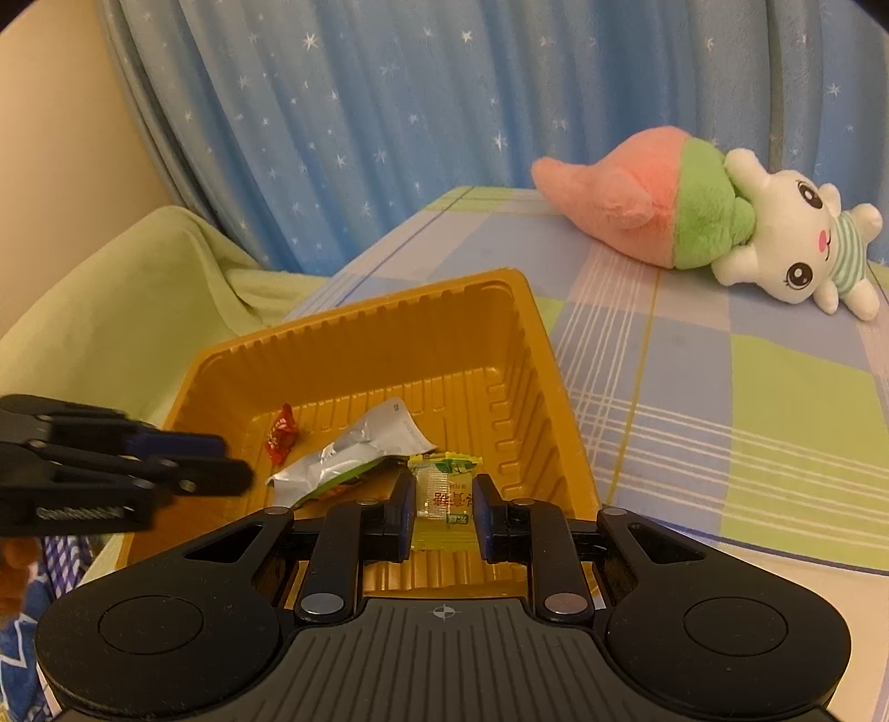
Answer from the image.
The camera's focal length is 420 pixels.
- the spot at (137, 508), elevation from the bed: 13.3 cm
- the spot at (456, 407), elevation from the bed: 0.0 cm
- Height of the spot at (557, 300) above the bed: 0.0 cm
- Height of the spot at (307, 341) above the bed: 5.5 cm
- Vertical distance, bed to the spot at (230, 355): 5.9 cm
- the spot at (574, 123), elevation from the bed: 8.7 cm
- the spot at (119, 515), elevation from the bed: 13.8 cm
